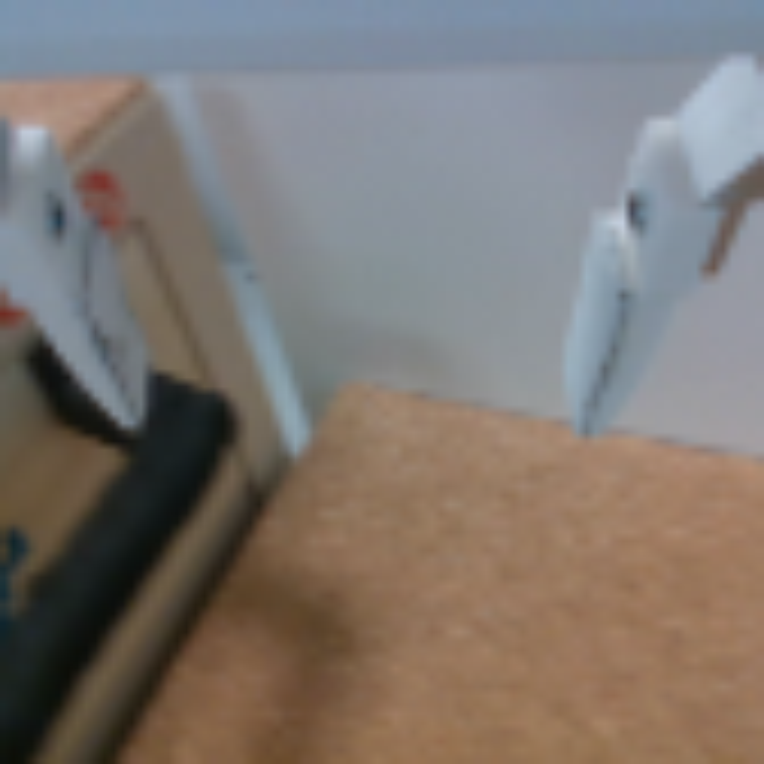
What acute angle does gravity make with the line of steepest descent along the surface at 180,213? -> 2°
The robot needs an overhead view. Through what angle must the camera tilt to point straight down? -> 47°
